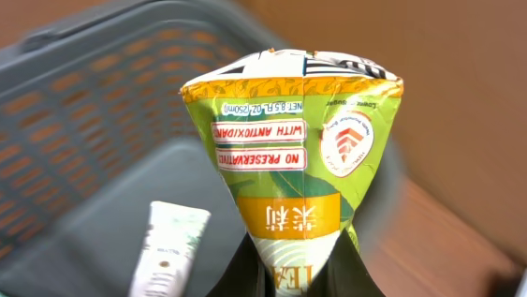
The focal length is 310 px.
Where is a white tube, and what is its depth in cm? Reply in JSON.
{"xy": [178, 222], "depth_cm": 40.8}
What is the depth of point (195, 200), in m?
0.45
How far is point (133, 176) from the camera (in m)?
0.43
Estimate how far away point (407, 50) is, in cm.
48.6
